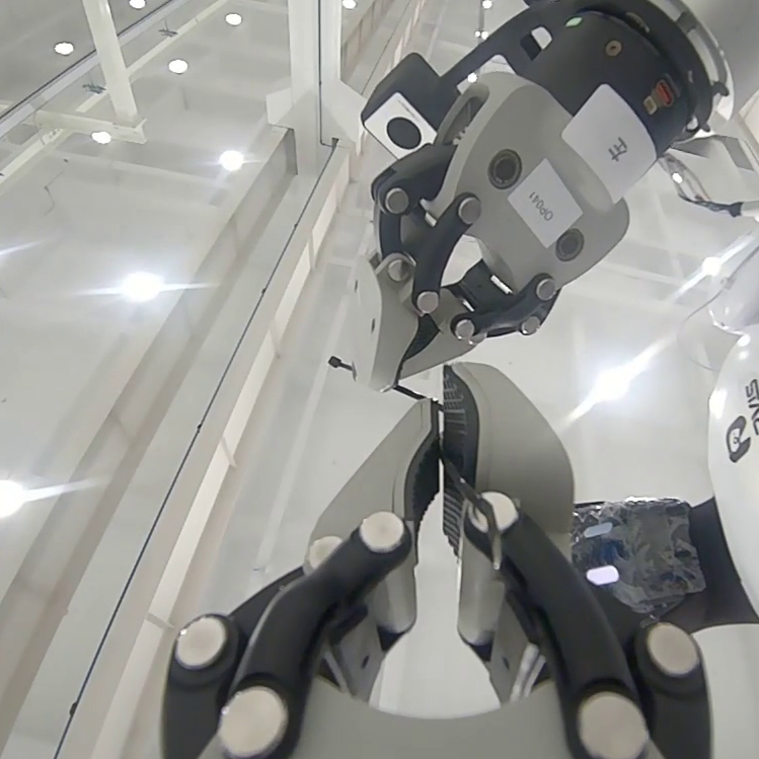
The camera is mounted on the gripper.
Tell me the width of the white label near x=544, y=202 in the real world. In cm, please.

1.8 centimetres

